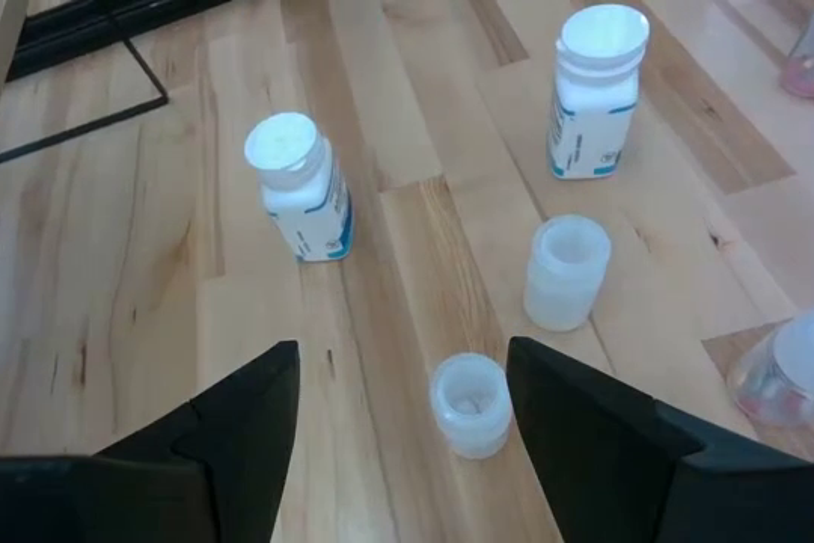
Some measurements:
Would the hand remain short of the small translucent bottle located at (572,242) following a 0.18 m forward move along its axis? (Y/N) Answer: N.
does the gripper need to shift left to line up with the small translucent bottle located at (572,242)
(Y/N) Answer: N.
